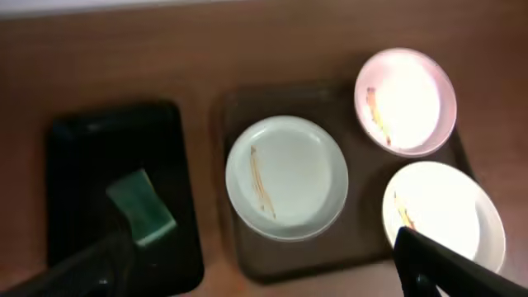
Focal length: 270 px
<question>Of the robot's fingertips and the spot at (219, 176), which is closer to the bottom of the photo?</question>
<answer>the robot's fingertips</answer>
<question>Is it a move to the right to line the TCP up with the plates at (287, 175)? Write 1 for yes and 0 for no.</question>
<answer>1</answer>
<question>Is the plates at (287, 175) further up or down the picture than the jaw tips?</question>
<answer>up</answer>
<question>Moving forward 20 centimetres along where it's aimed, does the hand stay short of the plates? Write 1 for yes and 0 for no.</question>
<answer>1</answer>
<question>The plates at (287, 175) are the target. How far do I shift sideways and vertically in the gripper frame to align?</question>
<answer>right: 3.7 centimetres / down: 15.5 centimetres</answer>
